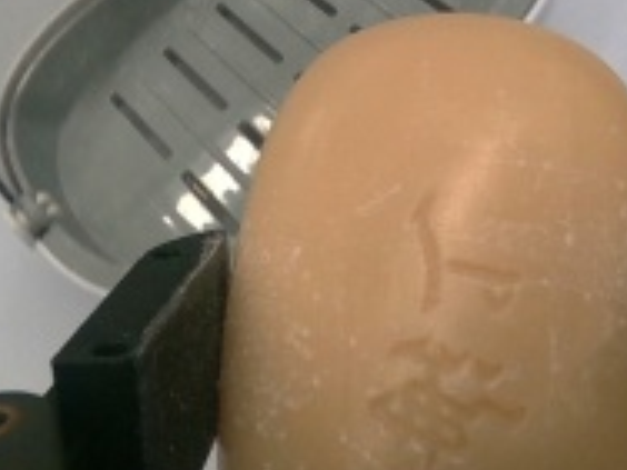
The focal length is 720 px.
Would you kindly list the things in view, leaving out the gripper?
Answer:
A soap bar and a soap dish
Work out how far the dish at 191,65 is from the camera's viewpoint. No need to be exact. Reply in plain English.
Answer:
Around 18 centimeters.
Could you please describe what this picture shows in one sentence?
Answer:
A peach-coloured bar of soap with worn engraved characters is seen close up beside a dark gripper finger, with a grey slotted dish behind it on a pale surface.
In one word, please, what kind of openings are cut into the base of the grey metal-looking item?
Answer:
Slots
